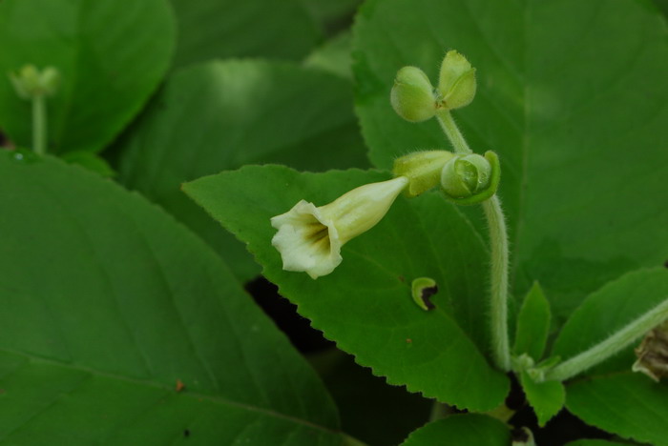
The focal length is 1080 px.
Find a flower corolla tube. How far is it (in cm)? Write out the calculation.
Pixel: (330, 226)
Edge pixels: (281, 256), (407, 180)
Apparent size = √((407 - 281)² + (256 - 180)²) = 147 px
Physical size ≈ 2.9 cm
Distance from the camera = focal length · physical size / apparent size = 1080 · 2.9 / 147 = 21.3 cm
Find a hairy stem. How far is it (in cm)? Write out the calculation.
Pixel: (495, 253)
Edge pixels: (446, 110), (509, 369)
Apparent size = √((509 - 446)² + (369 - 110)²) = 267 px
Physical size ≈ 5.6 cm
Distance from the camera = focal length · physical size / apparent size = 1080 · 5.6 / 267 = 22.7 cm
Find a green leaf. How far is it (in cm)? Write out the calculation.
Pixel: (376, 280)
Edge pixels: (227, 172), (505, 377)
Apparent size = √((505 - 227)² + (377 - 172)²) = 345 px
Physical size ≈ 7.6 cm
Distance from the camera = focal length · physical size / apparent size = 1080 · 7.6 / 345 = 23.8 cm
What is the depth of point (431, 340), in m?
0.24
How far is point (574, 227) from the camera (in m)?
0.29
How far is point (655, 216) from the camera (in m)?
0.28
